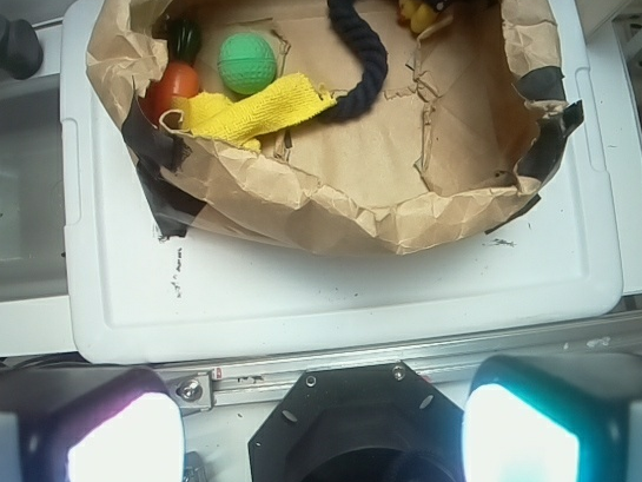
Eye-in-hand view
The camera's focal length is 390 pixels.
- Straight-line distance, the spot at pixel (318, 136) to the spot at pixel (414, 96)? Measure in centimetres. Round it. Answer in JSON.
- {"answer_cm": 8}
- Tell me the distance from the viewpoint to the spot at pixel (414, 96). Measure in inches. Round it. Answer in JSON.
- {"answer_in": 11}
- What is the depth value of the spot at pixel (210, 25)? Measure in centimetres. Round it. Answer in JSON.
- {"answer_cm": 28}
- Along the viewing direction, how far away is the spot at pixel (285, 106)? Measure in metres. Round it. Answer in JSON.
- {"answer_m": 0.26}
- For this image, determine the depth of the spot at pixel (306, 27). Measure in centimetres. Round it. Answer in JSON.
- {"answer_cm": 29}
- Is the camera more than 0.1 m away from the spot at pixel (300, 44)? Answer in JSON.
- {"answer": true}
